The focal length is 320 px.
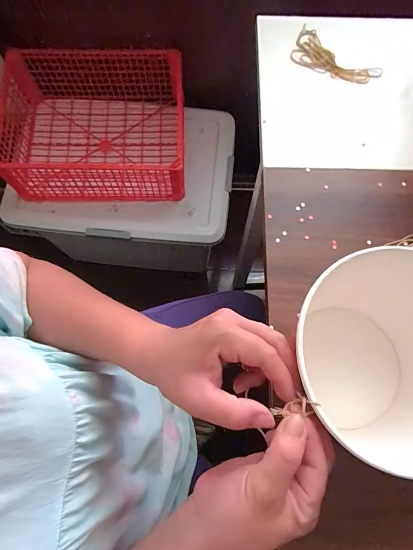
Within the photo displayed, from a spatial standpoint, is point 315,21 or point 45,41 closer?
point 315,21

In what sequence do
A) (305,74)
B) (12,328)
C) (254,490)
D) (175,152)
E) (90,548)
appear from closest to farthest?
(254,490) < (90,548) < (12,328) < (305,74) < (175,152)

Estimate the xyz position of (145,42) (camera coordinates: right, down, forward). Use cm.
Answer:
(-15.0, -56.7, 85.7)

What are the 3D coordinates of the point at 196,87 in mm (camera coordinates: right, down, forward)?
(-30, -556, 1028)

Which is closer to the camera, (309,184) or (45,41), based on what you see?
(309,184)

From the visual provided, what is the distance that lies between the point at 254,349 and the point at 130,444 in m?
0.241

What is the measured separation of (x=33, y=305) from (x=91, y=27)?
0.803 meters

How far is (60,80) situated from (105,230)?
0.444m

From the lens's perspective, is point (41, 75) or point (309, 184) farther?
point (41, 75)

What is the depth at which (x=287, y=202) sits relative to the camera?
1.396 feet

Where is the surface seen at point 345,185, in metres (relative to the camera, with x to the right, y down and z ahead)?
(0.186, -0.116, 0.440)

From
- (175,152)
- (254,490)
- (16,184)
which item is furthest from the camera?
(175,152)

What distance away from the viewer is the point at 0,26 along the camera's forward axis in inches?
32.83

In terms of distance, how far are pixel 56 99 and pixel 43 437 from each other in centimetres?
104.9

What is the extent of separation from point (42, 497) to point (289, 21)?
69.9cm

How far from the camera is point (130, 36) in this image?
0.836 metres

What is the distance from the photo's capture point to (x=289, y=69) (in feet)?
1.752

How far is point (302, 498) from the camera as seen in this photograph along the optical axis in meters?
0.202

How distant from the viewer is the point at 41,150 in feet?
3.085

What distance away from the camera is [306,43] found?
0.535 meters

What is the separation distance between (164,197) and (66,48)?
1.392 feet

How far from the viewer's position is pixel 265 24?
54.5cm

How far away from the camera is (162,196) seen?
36.20 inches
